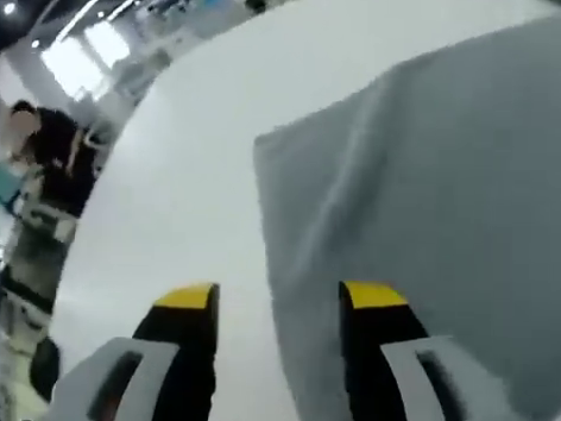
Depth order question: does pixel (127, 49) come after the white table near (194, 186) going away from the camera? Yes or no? Yes
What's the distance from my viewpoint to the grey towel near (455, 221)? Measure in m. 0.15 metres.
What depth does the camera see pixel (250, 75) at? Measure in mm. The depth is 425 millimetres.
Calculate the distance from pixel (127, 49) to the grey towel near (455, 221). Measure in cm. Somewhere around 593 centimetres.
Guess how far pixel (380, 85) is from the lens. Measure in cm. 26 centimetres from the camera.
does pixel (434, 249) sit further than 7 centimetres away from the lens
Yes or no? Yes
